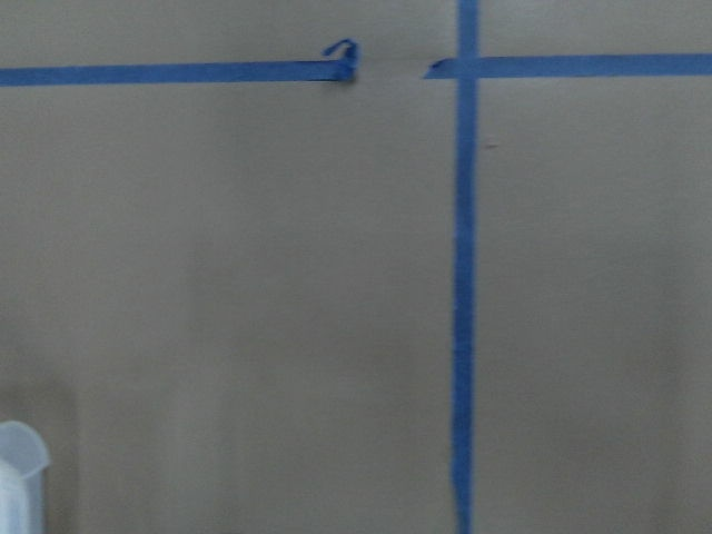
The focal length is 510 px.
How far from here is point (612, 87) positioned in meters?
0.238

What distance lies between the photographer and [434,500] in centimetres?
24.2

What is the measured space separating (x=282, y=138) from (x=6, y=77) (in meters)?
0.157

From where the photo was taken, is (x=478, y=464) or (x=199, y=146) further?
(x=199, y=146)

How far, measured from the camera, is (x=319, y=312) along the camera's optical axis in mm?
250

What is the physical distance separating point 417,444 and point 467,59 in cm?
18.5

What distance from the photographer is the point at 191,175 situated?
0.260 m

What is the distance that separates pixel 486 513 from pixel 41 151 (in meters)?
0.288

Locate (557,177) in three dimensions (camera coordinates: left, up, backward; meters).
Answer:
(-0.093, 0.041, -0.240)

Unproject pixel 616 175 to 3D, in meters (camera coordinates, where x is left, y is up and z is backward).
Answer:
(-0.119, 0.041, -0.237)

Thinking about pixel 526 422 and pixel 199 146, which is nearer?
pixel 526 422

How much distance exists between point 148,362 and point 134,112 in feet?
0.419

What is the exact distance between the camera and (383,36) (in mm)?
251

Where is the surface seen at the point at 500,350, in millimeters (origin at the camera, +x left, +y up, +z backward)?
(-67, -40, -240)

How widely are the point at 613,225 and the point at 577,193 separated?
0.022 meters

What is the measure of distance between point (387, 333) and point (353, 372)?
25 mm

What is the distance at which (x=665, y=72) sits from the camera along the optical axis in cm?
23.6

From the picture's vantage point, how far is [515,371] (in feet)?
0.784

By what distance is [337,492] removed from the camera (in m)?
0.247

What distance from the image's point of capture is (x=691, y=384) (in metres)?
0.230
